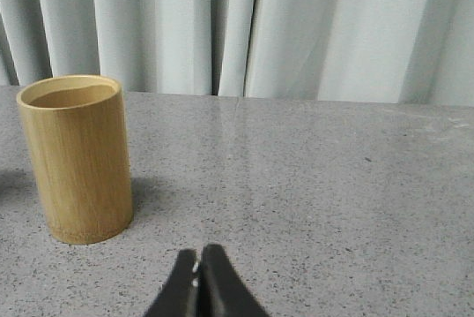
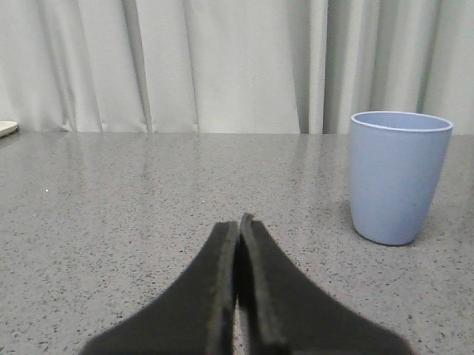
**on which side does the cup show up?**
Right.

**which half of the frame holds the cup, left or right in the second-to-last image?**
Left.

